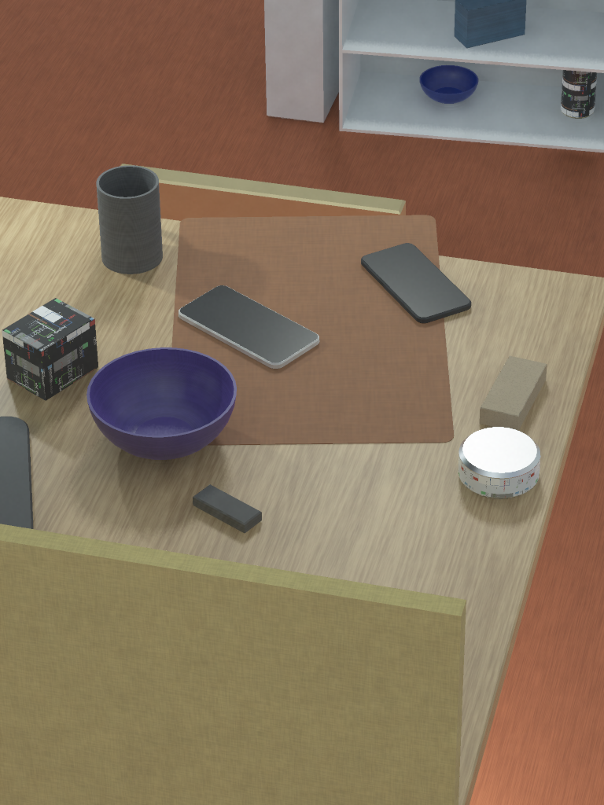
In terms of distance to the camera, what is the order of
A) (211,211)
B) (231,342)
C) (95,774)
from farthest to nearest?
(211,211)
(231,342)
(95,774)

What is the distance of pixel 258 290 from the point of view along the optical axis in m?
2.878

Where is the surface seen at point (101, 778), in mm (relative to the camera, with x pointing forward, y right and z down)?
(2167, -175, 329)

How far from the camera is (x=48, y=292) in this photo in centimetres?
288.2

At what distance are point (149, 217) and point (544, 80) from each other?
2171mm

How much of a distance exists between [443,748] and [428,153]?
2790mm

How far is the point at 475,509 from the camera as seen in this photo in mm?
2558

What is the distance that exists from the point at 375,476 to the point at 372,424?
3.42 inches

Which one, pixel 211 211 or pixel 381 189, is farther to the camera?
pixel 381 189

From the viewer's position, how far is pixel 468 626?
241.4 centimetres

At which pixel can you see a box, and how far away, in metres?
(513, 393), 2.677 metres

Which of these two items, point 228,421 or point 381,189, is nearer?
point 228,421

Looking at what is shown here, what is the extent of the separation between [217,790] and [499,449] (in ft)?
1.955

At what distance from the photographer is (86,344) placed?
2728 millimetres

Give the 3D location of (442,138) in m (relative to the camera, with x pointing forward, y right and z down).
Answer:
(4.760, 0.270, -0.507)

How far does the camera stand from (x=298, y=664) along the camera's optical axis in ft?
6.637

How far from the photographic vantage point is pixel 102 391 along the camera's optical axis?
2.655 meters

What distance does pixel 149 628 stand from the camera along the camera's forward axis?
2.042 meters
